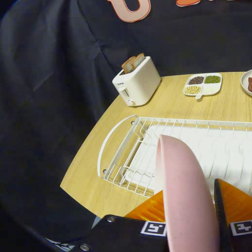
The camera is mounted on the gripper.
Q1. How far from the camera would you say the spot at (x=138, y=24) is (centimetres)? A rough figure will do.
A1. 73 centimetres

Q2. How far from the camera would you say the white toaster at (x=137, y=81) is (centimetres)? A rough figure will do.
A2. 63 centimetres

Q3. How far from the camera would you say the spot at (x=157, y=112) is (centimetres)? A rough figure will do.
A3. 62 centimetres

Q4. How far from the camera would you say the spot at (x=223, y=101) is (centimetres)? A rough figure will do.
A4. 47 centimetres

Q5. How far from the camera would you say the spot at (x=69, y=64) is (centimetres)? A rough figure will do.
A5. 97 centimetres

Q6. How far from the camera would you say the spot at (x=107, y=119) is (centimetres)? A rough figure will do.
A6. 80 centimetres

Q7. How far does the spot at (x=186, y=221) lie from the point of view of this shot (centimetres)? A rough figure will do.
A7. 7 centimetres

